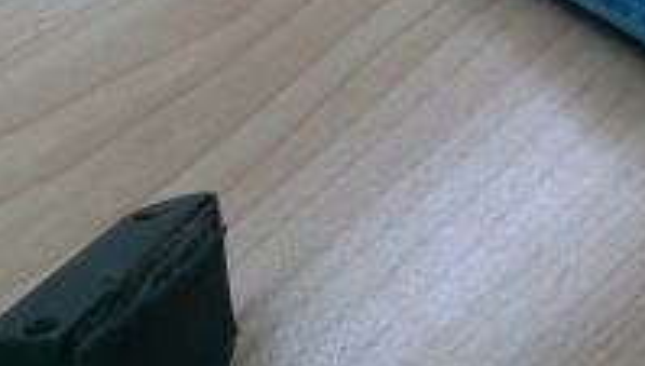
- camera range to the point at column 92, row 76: 5.6 inches
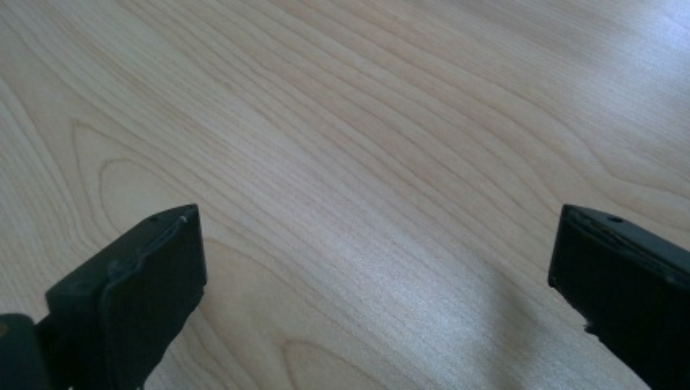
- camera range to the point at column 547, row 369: 3.9 inches
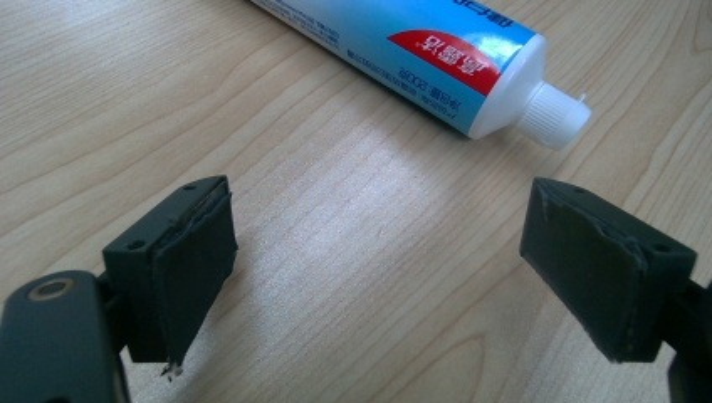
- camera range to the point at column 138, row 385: 3.6 inches
